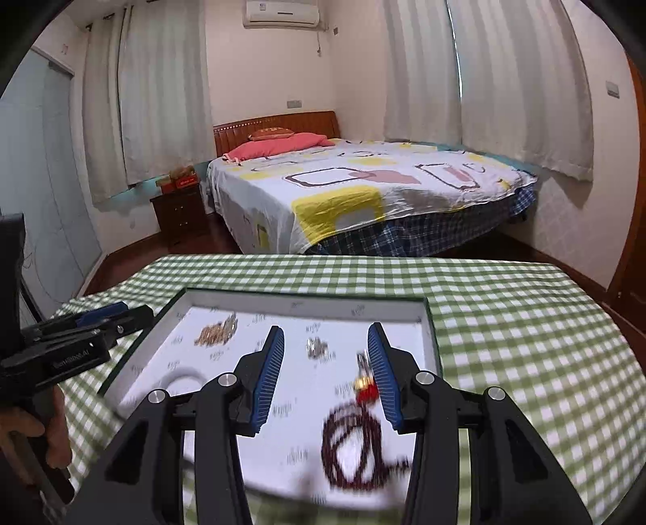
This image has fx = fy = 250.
> How far is the tray at (307, 301) from where the picture was taken, in mm? A rough figure will do. Say it as you would aloud.
Two hundred eighty-eight millimetres
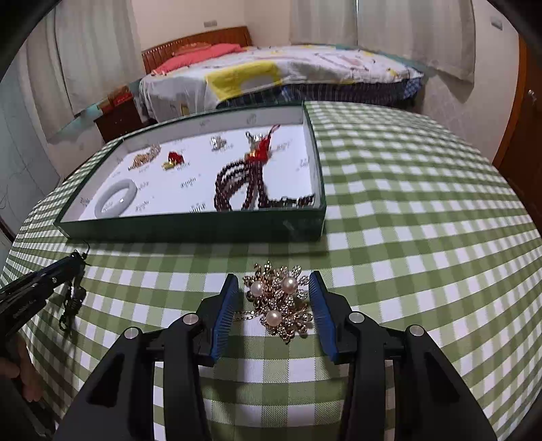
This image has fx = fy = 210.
> How far is the pearl brooch at (279, 302) from where the picture was taken, in mm? A rough figure will do. Say it as you would aloud.
One hundred ten millimetres
